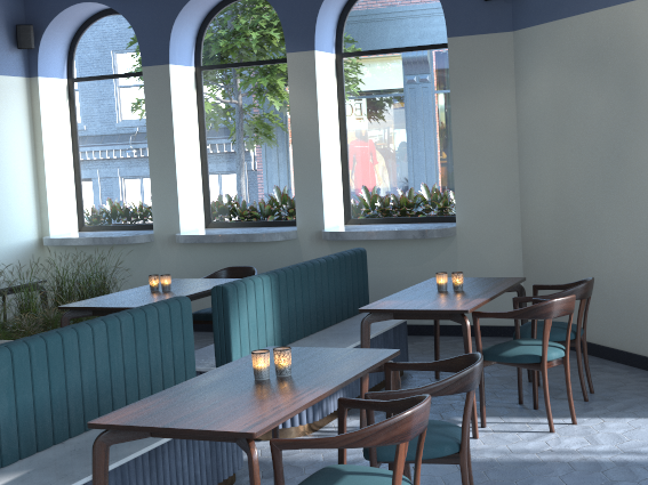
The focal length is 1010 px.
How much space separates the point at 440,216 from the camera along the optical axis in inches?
379

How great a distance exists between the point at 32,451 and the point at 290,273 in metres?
2.63

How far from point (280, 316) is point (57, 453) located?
7.75ft

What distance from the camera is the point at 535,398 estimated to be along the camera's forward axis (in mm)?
6417

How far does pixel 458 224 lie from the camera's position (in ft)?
29.7

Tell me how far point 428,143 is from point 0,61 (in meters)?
4.44

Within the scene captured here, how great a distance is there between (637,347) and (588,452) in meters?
2.18

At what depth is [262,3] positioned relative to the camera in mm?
10181

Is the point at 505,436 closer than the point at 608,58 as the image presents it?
Yes

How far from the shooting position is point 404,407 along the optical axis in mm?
3857

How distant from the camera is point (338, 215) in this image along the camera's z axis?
9901 mm

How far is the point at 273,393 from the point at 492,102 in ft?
17.6

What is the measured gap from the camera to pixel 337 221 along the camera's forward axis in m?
9.87

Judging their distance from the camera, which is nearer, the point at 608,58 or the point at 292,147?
the point at 608,58

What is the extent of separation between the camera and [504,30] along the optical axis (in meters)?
8.70

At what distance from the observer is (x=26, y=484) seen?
4.08 meters

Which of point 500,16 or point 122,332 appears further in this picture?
point 500,16

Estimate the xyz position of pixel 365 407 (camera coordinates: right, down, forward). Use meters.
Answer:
(0.16, 0.65, 3.98)

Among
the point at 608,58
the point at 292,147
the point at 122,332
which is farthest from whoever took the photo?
the point at 292,147

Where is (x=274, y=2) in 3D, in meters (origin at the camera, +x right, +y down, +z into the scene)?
(-0.46, -2.27, 9.58)

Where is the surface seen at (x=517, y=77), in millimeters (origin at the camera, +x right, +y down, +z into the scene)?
(1668, -1431, 8664)

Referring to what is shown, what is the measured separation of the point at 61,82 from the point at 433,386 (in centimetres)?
808

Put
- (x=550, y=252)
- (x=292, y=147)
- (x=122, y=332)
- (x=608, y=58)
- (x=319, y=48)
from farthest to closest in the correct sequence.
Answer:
(x=292, y=147) → (x=319, y=48) → (x=550, y=252) → (x=608, y=58) → (x=122, y=332)
